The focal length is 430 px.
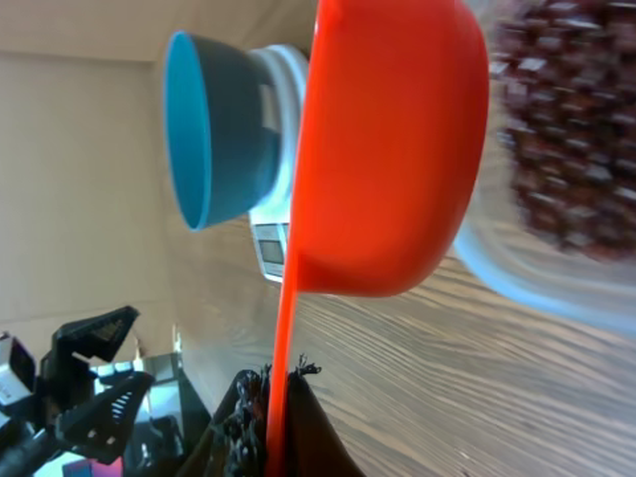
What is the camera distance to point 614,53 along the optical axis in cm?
13.1

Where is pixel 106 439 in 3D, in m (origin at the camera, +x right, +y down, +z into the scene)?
(-0.187, 0.178, 0.365)

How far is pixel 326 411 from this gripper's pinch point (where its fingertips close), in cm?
34.8

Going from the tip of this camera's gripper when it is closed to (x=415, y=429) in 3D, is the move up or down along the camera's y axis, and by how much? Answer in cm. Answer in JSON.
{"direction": "down", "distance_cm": 9.7}

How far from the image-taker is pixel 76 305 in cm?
100.8

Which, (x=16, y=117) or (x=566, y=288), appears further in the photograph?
(x=16, y=117)

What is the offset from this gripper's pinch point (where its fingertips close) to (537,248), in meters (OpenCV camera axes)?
(0.081, -0.031, 0.054)

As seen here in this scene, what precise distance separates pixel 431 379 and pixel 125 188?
0.972m

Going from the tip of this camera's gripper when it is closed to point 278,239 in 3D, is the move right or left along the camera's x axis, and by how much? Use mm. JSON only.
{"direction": "left", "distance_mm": 30}

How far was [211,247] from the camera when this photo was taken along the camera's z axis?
73.6 cm

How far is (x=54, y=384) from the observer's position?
38.9 centimetres

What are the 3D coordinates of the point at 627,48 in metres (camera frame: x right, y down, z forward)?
(0.087, -0.054, 0.128)

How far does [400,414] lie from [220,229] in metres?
0.441

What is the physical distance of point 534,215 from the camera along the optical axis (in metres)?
0.153

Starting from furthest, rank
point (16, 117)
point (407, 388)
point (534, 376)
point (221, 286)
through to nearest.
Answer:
point (16, 117) → point (221, 286) → point (407, 388) → point (534, 376)

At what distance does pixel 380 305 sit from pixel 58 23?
824 mm

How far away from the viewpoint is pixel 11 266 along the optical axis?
0.932 m

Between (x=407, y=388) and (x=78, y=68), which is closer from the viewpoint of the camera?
(x=407, y=388)

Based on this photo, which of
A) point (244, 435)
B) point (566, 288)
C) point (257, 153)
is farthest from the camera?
point (257, 153)

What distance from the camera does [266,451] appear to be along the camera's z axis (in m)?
0.068

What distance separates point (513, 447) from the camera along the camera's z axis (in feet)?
0.758

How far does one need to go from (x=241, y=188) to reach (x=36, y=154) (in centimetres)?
85.8

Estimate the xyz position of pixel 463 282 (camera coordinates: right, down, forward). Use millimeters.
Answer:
(80, 25, 248)

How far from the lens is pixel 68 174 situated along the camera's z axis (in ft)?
3.200

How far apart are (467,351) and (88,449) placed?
12.70 inches

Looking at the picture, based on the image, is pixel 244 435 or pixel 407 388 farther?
pixel 407 388

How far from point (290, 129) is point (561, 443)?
10.12 inches
